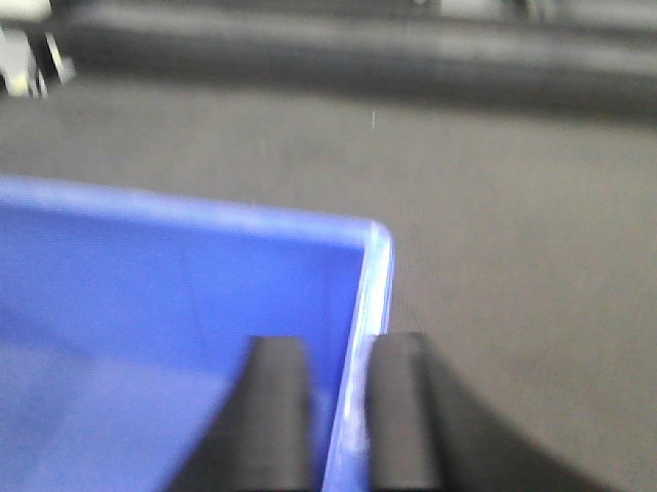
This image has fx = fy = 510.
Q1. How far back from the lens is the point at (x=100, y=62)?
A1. approx. 92.5cm

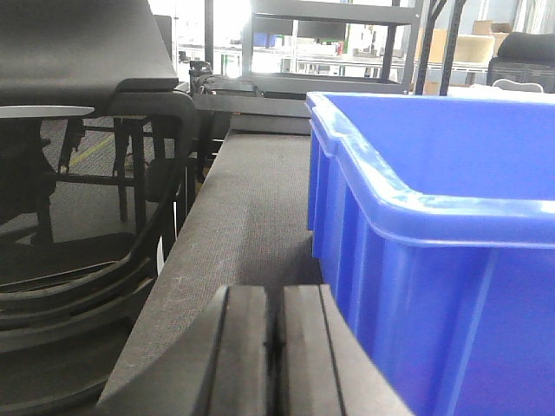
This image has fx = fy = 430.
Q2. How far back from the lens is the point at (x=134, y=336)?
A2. approx. 35.5cm

